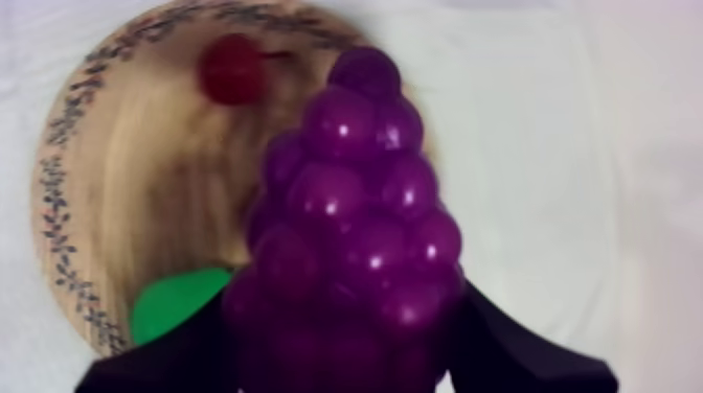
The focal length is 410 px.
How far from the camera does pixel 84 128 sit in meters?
0.231

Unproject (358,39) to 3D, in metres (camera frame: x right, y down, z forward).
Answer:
(-0.003, -0.119, 0.288)

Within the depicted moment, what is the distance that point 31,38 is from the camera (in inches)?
8.31

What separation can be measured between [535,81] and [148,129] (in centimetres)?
33.2

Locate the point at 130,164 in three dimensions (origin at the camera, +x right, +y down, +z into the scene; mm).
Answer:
(-159, -23, 246)

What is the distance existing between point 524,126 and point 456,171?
0.086 m

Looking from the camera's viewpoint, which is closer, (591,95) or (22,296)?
(22,296)

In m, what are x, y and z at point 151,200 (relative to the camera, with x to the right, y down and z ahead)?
(-0.145, 0.001, 0.253)

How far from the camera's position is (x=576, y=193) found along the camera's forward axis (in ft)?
1.232

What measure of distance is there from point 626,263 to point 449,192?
0.871ft

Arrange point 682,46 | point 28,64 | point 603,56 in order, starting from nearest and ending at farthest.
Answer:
1. point 28,64
2. point 682,46
3. point 603,56

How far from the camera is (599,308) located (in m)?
0.394

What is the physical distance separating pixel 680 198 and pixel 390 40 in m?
0.353

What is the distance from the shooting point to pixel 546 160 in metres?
0.360

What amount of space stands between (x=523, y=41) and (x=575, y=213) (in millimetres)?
180

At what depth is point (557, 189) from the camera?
1.202ft

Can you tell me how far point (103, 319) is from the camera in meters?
0.241

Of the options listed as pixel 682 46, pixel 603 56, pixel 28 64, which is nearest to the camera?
pixel 28 64

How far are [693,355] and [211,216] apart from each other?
0.542m

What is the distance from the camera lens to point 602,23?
0.377 metres

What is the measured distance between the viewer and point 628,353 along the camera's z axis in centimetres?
42.9

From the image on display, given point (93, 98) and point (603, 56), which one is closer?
point (93, 98)

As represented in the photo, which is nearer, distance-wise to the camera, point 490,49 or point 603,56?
point 490,49
